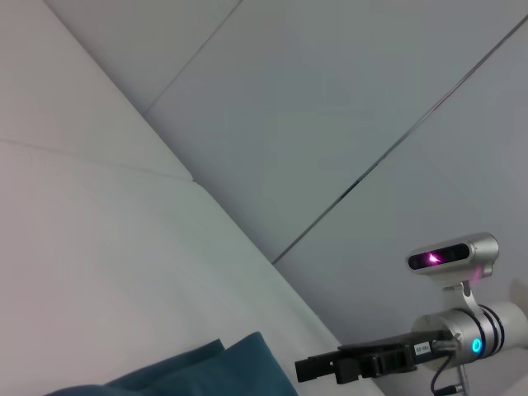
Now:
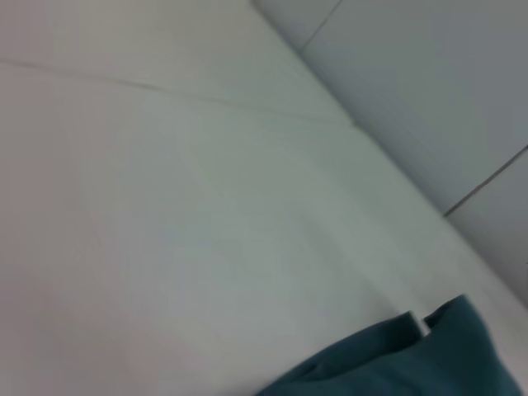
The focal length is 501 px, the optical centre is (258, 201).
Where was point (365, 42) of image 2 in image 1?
[203, 109]
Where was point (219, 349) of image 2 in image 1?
[19, 372]
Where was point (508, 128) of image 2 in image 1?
[320, 185]
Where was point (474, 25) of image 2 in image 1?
[291, 100]
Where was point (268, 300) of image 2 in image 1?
[79, 331]
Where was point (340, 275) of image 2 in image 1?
[159, 310]
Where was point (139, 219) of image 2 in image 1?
out of view
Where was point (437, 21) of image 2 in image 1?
[261, 95]
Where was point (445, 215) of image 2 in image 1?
[273, 262]
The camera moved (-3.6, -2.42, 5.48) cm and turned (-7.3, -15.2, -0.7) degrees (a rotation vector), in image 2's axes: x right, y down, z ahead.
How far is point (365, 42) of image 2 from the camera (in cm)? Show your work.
In image 1: (203, 109)
Lens distortion: small
Corrected for the turn = (203, 109) rotated by (7.3, 15.2, 0.7) degrees = (339, 40)
Disparity in x = 339 − 365 = -26 px
Pixels from centre = 339 − 258 = 81 px
Depth = (focal length × move right − pixels from centre × move ahead) ÷ disparity = (501 × (-3.6) − 81 × 5.48) ÷ (-26) = (-1803.6 − 443.88) ÷ (-26) = -2247.48 ÷ (-26) = 86.4 cm
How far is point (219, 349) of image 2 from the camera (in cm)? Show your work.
In image 1: (19, 372)
Lens distortion: small
Corrected for the turn = (19, 372) rotated by (7.3, 15.2, 0.7) degrees = (170, 290)
Disparity in y = 290 − 349 = -59 px
Pixels from centre = 290 − 201 = 89 px
Depth = (focal length × move down − pixels from centre × move ahead) ÷ disparity = (501 × (-2.42) − 89 × 5.48) ÷ (-59) = (-1212.42 − 487.72) ÷ (-59) = -1700.14 ÷ (-59) = 28.8 cm
